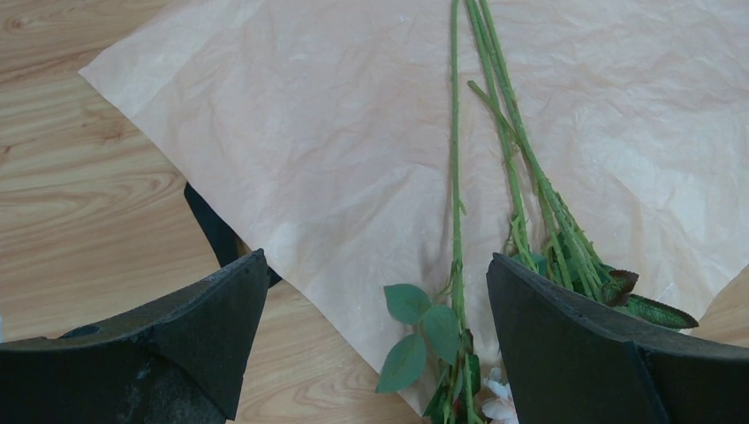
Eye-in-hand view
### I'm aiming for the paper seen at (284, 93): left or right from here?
Hmm, left.

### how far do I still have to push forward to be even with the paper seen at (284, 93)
I'd say 21.3 centimetres.

